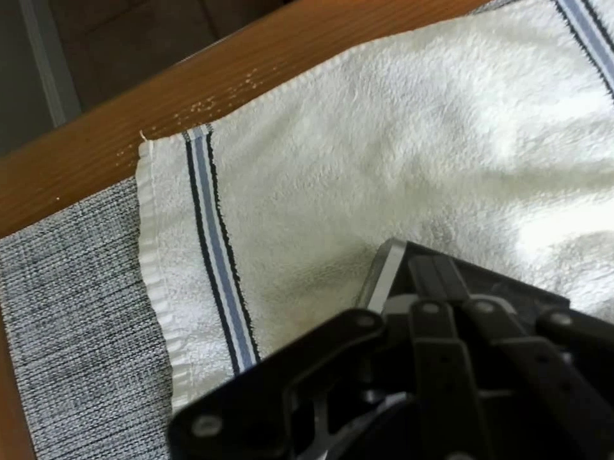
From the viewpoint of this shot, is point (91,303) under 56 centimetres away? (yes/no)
yes
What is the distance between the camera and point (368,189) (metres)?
Around 0.253 metres.
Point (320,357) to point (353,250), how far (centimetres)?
Roughly 14.5 centimetres.
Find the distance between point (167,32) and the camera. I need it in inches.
Maybe 43.8 inches.
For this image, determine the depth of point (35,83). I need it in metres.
1.057 metres.
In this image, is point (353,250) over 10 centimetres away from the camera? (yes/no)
yes
